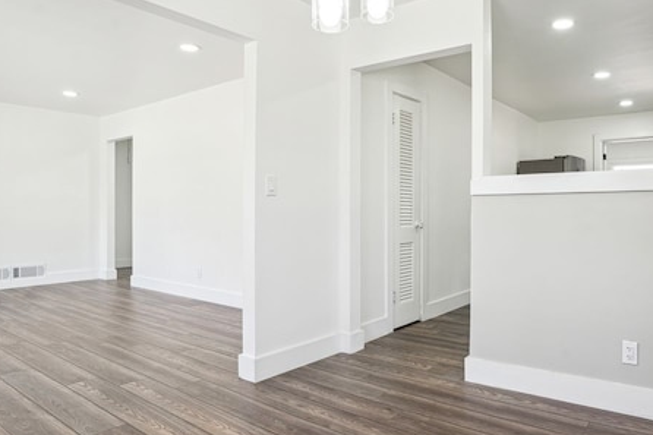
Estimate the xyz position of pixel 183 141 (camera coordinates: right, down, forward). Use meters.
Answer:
(-1.74, -0.96, 6.08)

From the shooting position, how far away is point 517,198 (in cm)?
273

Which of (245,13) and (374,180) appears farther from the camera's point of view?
(374,180)

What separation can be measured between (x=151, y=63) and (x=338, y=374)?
348 centimetres

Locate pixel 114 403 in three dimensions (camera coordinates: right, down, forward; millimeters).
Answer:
(-1148, 1022, 2782)

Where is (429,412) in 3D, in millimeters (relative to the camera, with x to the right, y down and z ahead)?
(556, 1032, 2482)

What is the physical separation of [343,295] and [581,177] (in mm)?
1879

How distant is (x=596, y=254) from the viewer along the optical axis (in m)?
2.45

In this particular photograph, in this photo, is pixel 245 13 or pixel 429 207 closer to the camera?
pixel 245 13

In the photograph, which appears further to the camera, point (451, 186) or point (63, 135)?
point (63, 135)

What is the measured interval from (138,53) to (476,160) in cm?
326

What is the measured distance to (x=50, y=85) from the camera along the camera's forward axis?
5.69 metres

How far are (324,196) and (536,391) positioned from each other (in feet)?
6.21

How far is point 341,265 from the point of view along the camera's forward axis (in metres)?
3.59

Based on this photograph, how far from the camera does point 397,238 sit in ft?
13.6

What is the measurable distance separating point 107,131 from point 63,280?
2.24m

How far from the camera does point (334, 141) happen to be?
3559 millimetres

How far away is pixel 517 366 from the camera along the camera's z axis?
2.72m

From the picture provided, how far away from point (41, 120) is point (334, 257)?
5.51m

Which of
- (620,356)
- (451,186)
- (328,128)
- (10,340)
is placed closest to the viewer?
(620,356)

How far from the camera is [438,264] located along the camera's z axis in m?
4.77

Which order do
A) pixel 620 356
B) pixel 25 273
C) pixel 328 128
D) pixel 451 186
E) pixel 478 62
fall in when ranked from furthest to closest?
pixel 25 273 → pixel 451 186 → pixel 328 128 → pixel 478 62 → pixel 620 356

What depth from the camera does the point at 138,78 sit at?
5.29m
